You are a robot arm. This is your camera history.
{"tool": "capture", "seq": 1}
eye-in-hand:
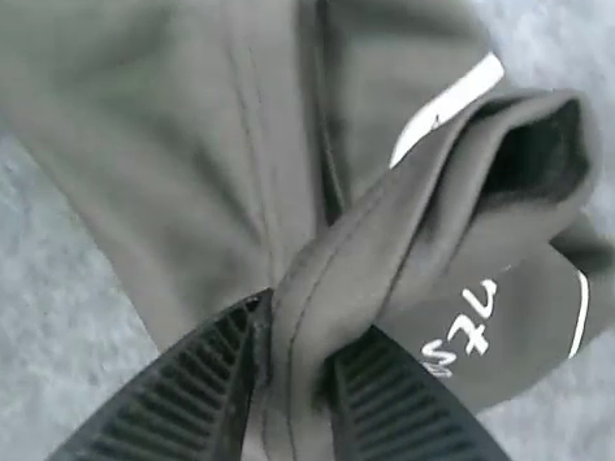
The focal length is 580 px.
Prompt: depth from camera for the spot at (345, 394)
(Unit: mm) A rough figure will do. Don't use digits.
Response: one hundred two millimetres

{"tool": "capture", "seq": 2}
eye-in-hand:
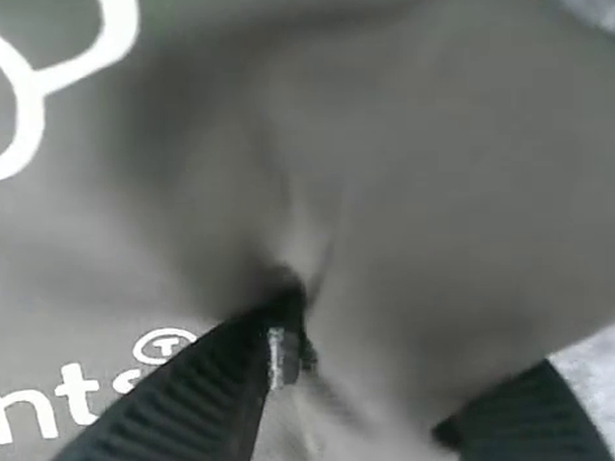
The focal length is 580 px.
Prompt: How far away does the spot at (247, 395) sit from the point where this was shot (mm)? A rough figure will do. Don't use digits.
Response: one hundred three millimetres

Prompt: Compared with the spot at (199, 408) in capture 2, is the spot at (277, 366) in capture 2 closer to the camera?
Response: no

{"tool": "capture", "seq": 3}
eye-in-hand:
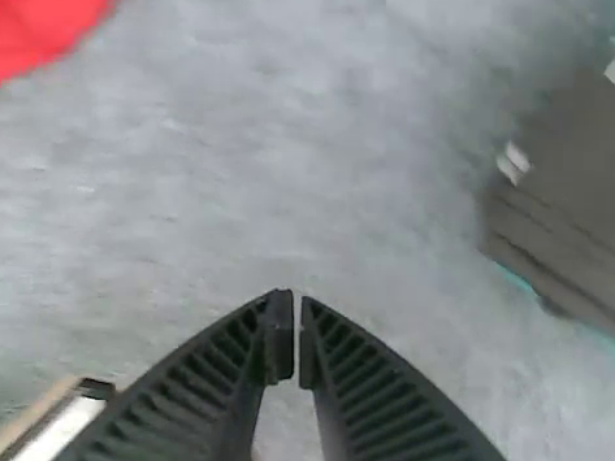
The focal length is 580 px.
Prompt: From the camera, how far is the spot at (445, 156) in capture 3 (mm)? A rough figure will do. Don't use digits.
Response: two hundred thirty-six millimetres

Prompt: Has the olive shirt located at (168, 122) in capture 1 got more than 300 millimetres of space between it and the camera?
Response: no

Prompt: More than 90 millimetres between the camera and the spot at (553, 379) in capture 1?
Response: yes

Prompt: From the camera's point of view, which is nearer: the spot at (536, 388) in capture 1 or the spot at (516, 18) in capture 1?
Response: the spot at (516, 18) in capture 1

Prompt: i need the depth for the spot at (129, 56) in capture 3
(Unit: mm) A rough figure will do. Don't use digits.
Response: two hundred twenty millimetres

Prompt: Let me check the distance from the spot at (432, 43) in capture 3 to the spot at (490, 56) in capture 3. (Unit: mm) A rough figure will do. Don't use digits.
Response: twenty-four millimetres

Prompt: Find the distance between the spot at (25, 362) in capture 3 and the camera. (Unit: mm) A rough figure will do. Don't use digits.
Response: two hundred fifty millimetres

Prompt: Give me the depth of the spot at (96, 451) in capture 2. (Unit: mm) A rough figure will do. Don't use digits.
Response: eighty-five millimetres

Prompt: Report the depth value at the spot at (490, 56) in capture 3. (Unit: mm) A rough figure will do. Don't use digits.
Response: two hundred twenty-six millimetres

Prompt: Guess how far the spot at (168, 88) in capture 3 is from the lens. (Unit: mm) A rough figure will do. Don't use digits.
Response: two hundred twenty-four millimetres

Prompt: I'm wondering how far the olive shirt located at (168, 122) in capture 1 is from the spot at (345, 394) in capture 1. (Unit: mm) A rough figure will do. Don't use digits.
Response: ninety-six millimetres

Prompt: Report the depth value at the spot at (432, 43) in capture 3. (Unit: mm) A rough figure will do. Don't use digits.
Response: two hundred twenty-four millimetres

